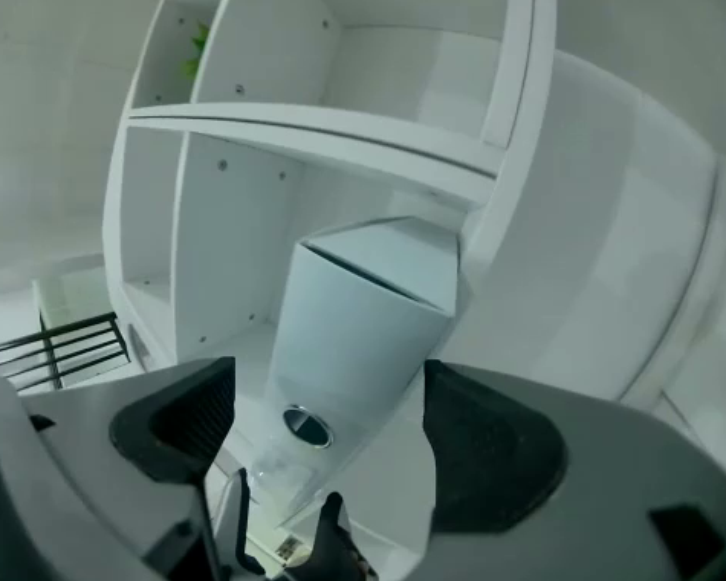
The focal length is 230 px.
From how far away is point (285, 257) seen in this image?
1.519 feet

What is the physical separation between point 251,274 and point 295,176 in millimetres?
208

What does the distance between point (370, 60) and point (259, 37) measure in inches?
7.75

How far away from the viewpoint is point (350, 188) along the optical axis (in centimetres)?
36.7

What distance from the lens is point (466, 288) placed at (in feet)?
0.437

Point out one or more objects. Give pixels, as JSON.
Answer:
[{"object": "box", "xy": [358, 317]}]

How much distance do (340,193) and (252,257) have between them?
0.200 meters

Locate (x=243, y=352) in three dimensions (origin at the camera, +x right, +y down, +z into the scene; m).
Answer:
(-0.235, 0.132, 0.429)

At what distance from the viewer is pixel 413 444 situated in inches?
20.37

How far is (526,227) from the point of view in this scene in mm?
306

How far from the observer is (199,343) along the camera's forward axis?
0.367 m

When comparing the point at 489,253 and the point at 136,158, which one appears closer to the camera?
the point at 489,253

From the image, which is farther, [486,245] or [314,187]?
[314,187]

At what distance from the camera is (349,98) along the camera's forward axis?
1.037 ft

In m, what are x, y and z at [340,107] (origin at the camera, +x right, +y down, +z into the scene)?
(-0.031, -0.318, 0.327)

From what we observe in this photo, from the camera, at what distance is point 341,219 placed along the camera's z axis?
15.46 inches

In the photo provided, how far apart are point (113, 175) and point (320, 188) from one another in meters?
1.587

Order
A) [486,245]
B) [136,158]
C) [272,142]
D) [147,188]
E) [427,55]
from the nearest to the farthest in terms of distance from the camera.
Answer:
1. [486,245]
2. [272,142]
3. [427,55]
4. [136,158]
5. [147,188]
